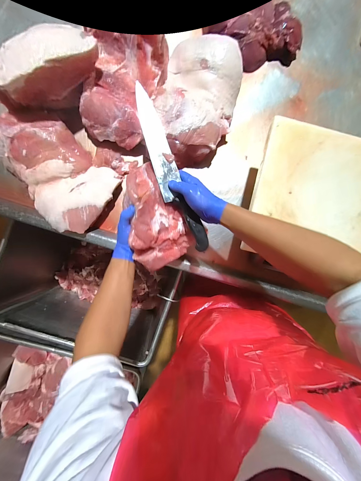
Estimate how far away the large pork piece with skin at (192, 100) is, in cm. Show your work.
Edge pixels: (213, 34), (178, 168)
True size parallel to the image plane ≈ 36.7 cm
Size in pixels = sqrt((213 - 178)^2 + (168 - 34)^2) = 138 px
Focal length ≈ 190 px
Depth = focal length * true size / size in pixels = 190 * 36.7 / 138 = 50.5 cm
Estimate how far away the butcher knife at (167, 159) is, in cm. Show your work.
Edge pixels: (135, 85), (202, 252)
True size parallel to the image plane ≈ 38.7 cm
Size in pixels = sqrt((202 - 135)^2 + (252 - 85)^2) = 180 px
Depth = focal length * true size / size in pixels = 190 * 38.7 / 180 = 40.9 cm
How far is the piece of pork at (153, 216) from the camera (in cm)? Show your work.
Edge pixels: (127, 174), (173, 261)
True size parallel to the image plane ≈ 21.5 cm
Size in pixels = sqrt((173 - 127)^2 + (261 - 174)^2) = 98 px
Depth = focal length * true size / size in pixels = 190 * 21.5 / 98 = 41.7 cm
